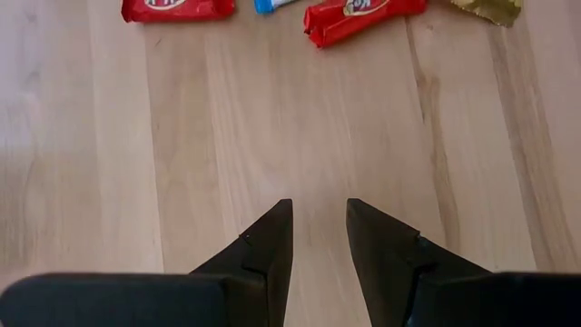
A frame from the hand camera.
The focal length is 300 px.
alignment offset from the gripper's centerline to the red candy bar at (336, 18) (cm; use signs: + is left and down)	[-1.7, -8.0]
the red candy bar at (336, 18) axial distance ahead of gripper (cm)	10.8
